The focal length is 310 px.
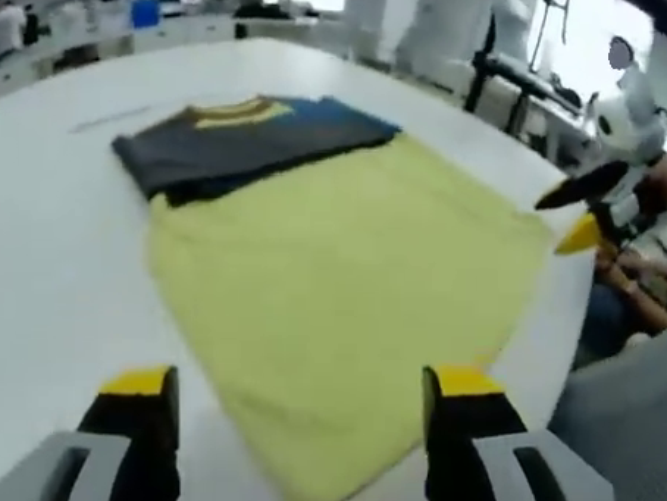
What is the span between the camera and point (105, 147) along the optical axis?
0.27 m

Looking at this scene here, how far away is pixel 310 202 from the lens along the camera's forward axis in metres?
0.26

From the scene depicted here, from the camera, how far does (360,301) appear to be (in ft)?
0.64

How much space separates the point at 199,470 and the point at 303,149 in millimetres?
294

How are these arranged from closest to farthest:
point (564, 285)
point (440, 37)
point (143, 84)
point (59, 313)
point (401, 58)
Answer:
1. point (59, 313)
2. point (564, 285)
3. point (143, 84)
4. point (401, 58)
5. point (440, 37)

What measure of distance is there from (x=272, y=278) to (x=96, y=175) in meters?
0.22

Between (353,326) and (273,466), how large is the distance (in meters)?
0.09

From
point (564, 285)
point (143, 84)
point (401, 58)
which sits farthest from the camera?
point (401, 58)

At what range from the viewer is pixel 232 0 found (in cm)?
303.7

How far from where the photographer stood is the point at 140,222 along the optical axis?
20.4cm

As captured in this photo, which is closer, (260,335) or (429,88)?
(260,335)

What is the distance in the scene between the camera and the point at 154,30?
58.58 inches

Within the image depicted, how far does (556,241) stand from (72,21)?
2.53 meters

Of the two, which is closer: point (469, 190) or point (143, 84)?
point (469, 190)

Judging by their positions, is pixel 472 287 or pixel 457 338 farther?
pixel 472 287

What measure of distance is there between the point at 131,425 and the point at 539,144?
2325mm

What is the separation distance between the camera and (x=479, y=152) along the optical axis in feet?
1.46

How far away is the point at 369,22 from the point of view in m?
3.43

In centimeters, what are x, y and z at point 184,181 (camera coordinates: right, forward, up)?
(-12.2, 23.3, 5.7)

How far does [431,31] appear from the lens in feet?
11.99

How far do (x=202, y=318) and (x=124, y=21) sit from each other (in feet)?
8.10

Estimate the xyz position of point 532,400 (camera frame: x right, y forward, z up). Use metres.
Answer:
(0.136, 0.160, -0.100)

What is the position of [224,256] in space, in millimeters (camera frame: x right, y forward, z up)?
(-72, 197, -4)
